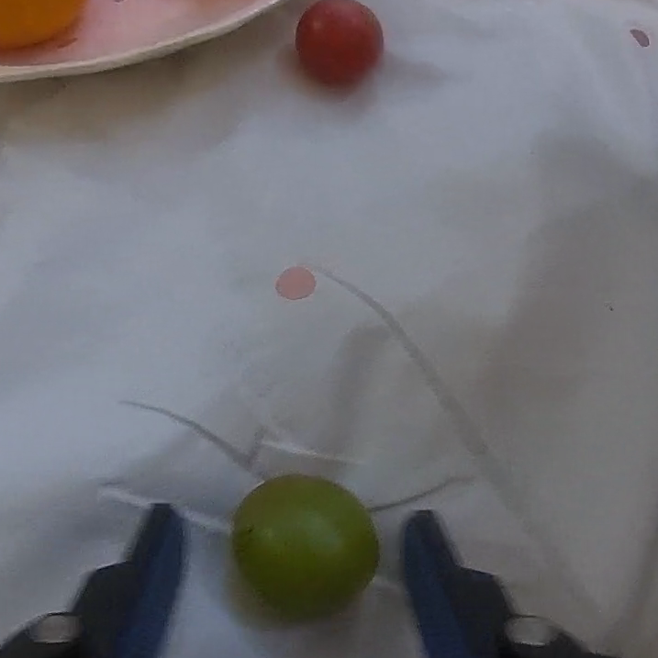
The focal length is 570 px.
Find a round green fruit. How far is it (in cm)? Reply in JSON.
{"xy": [305, 541], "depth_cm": 10.7}
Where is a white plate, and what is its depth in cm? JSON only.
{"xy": [141, 11], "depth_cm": 18.7}
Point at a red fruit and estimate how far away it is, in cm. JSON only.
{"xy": [340, 36], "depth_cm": 16.3}
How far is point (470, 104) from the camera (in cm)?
17.4
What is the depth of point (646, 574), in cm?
13.2
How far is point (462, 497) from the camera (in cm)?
13.4
